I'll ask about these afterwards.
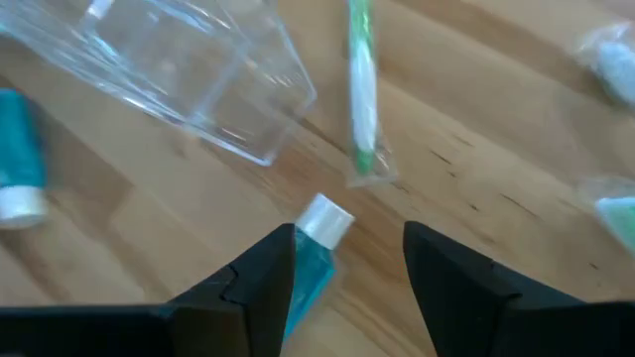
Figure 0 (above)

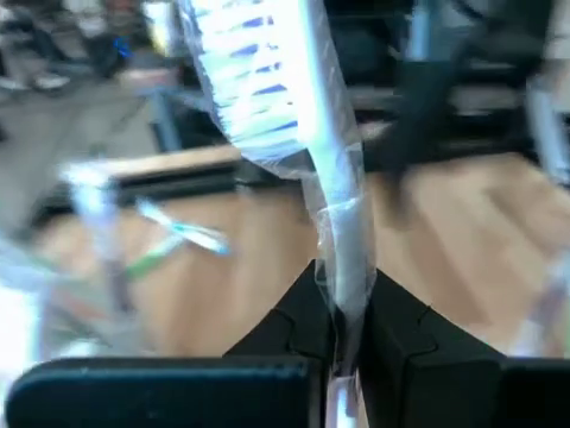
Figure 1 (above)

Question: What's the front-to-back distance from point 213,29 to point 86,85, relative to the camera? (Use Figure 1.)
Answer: 4465 millimeters

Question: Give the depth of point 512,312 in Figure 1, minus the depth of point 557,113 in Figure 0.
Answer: 173 millimeters

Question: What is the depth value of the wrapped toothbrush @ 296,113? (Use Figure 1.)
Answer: 76 millimeters

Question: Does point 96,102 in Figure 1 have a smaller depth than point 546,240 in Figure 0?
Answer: Nope

